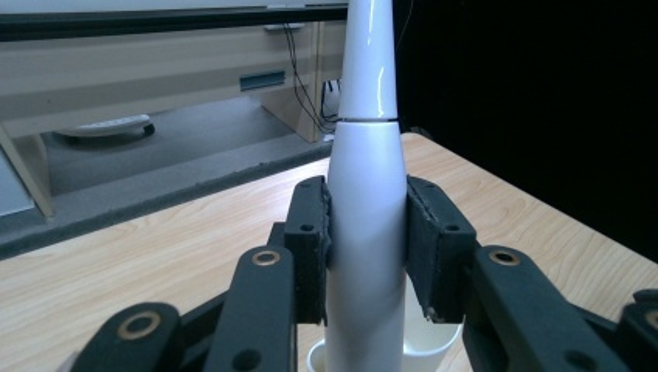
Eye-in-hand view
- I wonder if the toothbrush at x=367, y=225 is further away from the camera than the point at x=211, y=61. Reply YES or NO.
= NO
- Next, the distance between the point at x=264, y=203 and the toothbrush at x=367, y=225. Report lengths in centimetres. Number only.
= 37.4
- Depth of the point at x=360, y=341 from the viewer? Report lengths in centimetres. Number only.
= 9.7
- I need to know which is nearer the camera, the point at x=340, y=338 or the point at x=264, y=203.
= point at x=340, y=338
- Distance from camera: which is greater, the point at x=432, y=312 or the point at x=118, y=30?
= point at x=118, y=30
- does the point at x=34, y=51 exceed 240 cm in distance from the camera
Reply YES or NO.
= NO
